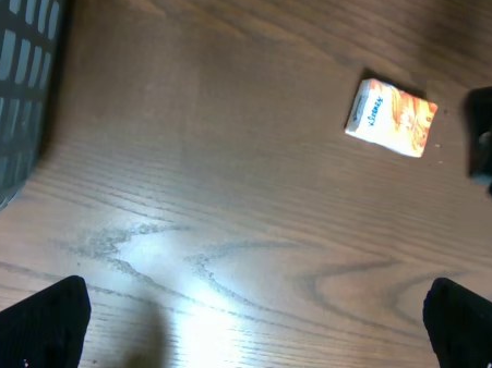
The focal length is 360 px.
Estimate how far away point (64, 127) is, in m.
0.305
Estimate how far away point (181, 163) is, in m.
0.325
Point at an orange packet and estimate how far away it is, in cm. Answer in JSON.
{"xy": [391, 117], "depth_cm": 31.5}
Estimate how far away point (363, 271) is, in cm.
36.8
